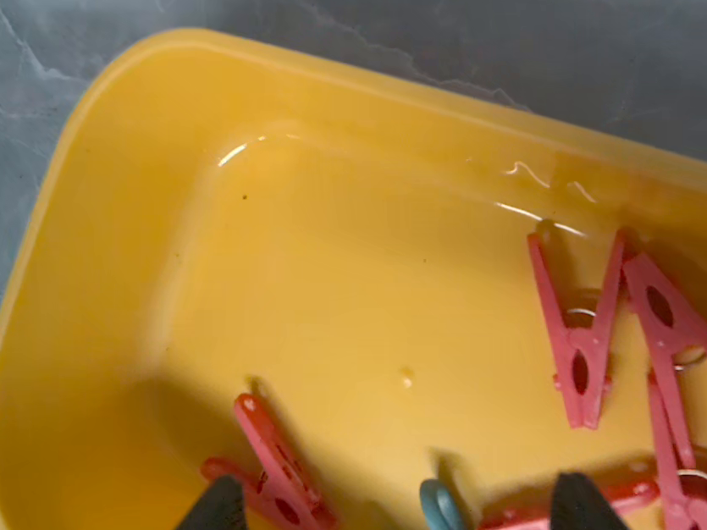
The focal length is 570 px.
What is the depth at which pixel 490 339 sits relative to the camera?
19.5cm

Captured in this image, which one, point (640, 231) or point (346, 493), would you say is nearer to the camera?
point (640, 231)

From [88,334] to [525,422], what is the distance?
0.158 meters

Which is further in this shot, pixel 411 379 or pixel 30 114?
pixel 30 114

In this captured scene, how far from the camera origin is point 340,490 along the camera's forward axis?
0.707ft

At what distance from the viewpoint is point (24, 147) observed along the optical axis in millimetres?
301

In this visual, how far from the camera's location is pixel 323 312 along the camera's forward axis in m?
0.221

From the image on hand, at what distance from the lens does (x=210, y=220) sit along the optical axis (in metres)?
0.244

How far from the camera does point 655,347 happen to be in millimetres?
166

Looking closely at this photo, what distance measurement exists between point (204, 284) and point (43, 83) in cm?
15.0

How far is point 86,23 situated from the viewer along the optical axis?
0.287m

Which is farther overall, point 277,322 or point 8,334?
point 277,322

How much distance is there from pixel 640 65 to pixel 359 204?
10.8cm

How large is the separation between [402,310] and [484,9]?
0.109 metres

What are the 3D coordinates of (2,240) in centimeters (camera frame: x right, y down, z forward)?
(-18.1, -1.4, 30.4)

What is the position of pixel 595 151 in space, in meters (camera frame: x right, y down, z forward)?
(0.056, -0.025, 0.127)

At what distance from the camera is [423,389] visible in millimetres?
204

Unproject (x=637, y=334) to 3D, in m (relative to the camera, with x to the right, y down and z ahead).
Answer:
(0.088, 0.019, 0.176)

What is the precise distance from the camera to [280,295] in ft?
0.751

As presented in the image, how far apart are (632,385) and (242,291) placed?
0.145 metres

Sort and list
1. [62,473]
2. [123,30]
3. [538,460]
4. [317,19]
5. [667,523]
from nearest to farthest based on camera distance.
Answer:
1. [667,523]
2. [538,460]
3. [62,473]
4. [317,19]
5. [123,30]

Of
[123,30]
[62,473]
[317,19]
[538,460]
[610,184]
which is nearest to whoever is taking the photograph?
[610,184]

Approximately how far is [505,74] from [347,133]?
0.200ft
